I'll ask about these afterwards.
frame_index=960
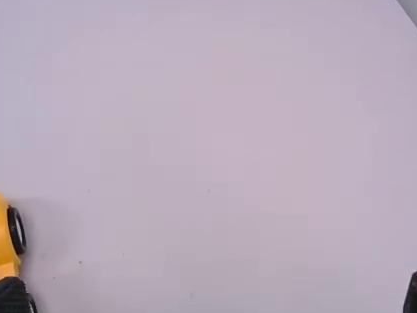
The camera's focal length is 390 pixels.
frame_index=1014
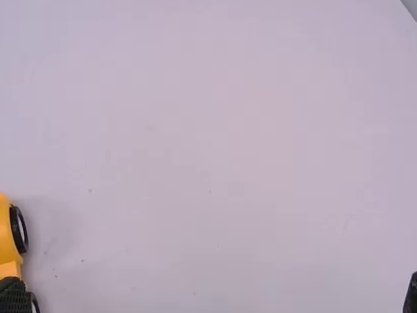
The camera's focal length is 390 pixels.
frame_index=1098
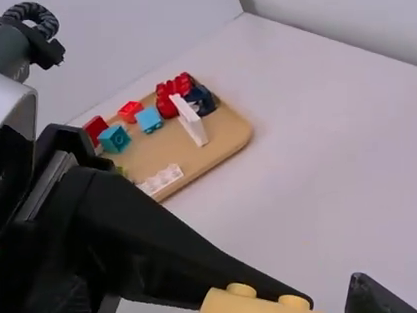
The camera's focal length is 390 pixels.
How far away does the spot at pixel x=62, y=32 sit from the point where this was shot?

about 68.5 cm

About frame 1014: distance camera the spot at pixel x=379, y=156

about 30.8 cm

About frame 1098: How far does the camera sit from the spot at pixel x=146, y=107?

about 66.2 cm

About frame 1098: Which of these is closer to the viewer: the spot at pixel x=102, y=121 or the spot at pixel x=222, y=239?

the spot at pixel x=222, y=239

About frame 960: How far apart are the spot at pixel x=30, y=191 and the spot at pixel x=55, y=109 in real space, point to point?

about 6.0 cm

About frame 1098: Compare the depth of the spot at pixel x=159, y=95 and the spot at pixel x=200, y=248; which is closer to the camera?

the spot at pixel x=200, y=248

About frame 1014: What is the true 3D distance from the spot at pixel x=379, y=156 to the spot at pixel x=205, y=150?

about 14.1 cm

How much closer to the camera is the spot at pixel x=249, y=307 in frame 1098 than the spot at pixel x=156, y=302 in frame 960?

13.3 cm

